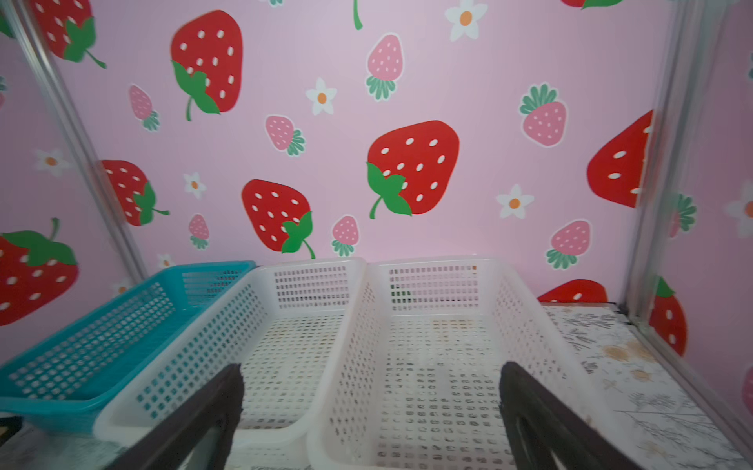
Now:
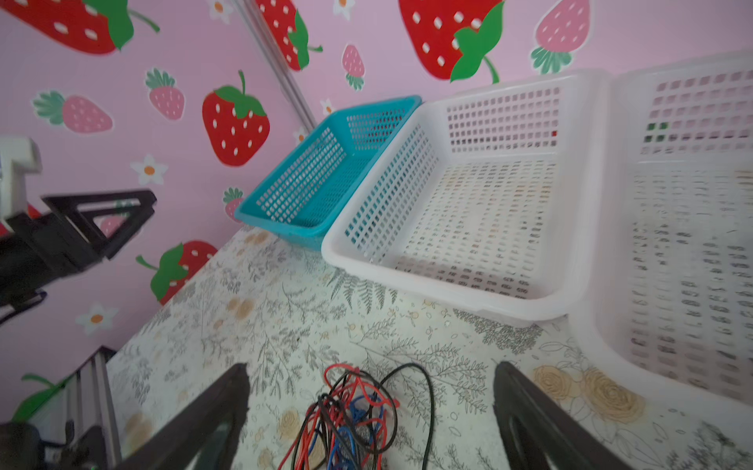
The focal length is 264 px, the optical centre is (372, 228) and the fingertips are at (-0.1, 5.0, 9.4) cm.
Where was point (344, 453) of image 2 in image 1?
out of view
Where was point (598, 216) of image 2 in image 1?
[337, 354]
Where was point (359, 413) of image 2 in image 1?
out of view
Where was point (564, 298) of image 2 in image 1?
[304, 422]
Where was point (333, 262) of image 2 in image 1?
[107, 436]
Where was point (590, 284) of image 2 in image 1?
[321, 405]
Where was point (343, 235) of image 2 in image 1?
[132, 402]
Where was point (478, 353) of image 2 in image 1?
out of view
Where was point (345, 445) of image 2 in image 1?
out of view
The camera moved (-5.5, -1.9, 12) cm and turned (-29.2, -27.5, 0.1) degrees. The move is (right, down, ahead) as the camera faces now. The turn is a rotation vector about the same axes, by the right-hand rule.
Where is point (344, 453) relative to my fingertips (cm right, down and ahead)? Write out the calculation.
Same point in image 1: out of view, so can't triangulate
Estimated depth ≈ 23.9 cm
Right of the camera ≈ -2.5 cm
Down from the camera ≈ 19.2 cm
Offset = (right, down, depth) - fingertips = (-2.5, 19.2, 23.9) - (-0.1, 5.0, 9.4) = (-2.4, 14.2, 14.5) cm
Would the fingertips close on that exact spot? no
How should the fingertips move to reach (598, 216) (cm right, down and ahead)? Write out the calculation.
Same point in image 1: (337, 354)
Lens distortion: small
Without the rotation = (337, 354) rotated by (29.2, 27.5, -0.1) degrees = (468, 211)
Parallax in x = 468 - 598 = -130 px
Pixels from centre = 468 - 372 = 96 px
Depth = (focal length × move right - pixels from centre × move ahead) / parallax = (264 × (-5.5) - 96 × 12) / (-130) = (-1452 - 1152) / (-130) = -2604 / (-130) = 20.0 cm
Right of the camera = (x - centre x) × depth / focal length = (598 - 372) × 20.0 / 264 = 17.1 cm
Down from the camera = (y - centre y) × depth / focal length = (216 - 228) × 20.0 / 264 = -0.9 cm
Offset = (right, down, depth) - fingertips = (17.1, -0.9, 20.0) - (-0.1, 5.0, 9.4) = (17.2, -5.9, 10.6) cm
Would the fingertips close on that exact spot? no
